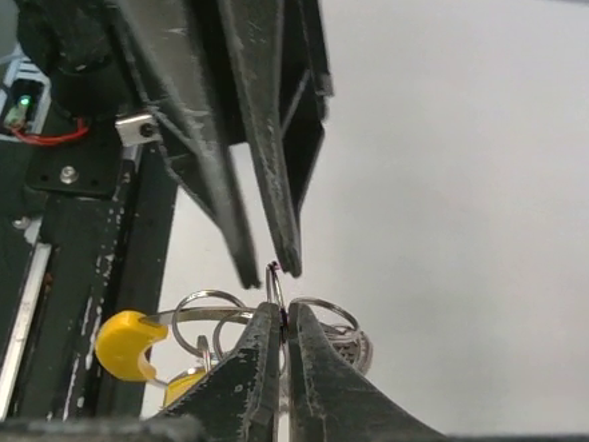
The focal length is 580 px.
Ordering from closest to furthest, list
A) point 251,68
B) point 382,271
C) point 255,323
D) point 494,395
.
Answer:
point 255,323 → point 251,68 → point 494,395 → point 382,271

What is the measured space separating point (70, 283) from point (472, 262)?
1.065ft

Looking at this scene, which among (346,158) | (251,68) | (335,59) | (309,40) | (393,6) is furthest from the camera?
(393,6)

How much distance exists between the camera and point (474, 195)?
523mm

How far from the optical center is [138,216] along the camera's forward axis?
476 millimetres

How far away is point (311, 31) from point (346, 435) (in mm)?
147

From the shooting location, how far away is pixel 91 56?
423 mm

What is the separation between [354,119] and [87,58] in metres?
0.245

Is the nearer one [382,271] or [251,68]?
[251,68]

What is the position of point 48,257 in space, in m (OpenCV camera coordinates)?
(-0.188, 0.028, 0.436)

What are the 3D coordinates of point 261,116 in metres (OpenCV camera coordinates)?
(-0.009, -0.027, 0.151)

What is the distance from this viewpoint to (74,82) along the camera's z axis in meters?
0.458

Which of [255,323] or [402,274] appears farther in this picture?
[402,274]

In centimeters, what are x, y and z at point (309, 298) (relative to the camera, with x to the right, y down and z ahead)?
(1.2, 6.1, 45.0)

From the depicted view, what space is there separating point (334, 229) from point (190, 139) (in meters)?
0.337

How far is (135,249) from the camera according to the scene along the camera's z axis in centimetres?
45.9

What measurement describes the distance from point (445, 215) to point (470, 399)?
162 millimetres

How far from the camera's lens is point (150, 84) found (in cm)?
15.6

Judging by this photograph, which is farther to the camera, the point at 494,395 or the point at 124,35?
the point at 494,395

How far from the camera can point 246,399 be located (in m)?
0.083

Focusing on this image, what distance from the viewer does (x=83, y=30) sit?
39.7cm

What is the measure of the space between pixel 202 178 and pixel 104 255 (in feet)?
1.027

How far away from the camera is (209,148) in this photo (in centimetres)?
15.4
